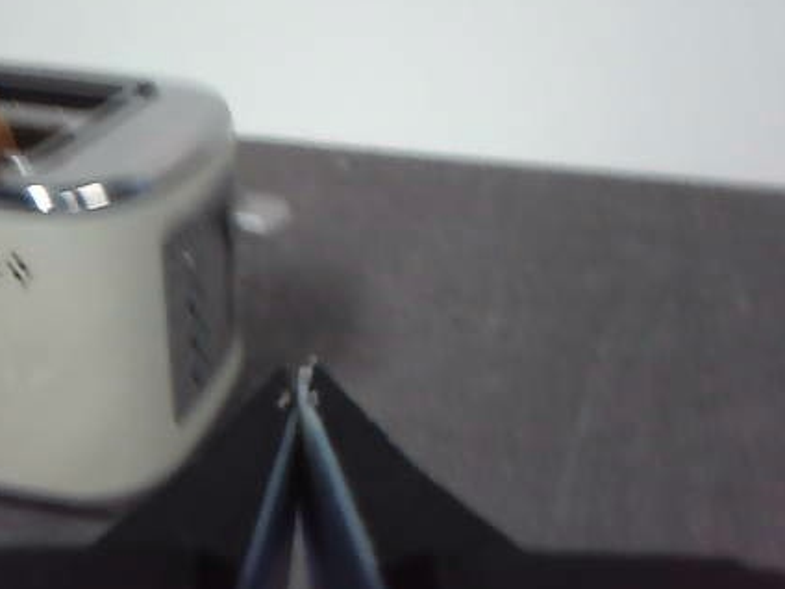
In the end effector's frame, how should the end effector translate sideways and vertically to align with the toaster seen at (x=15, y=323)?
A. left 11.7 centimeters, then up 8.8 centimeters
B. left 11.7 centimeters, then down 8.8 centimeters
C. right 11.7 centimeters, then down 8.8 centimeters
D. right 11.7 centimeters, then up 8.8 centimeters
B. left 11.7 centimeters, then down 8.8 centimeters
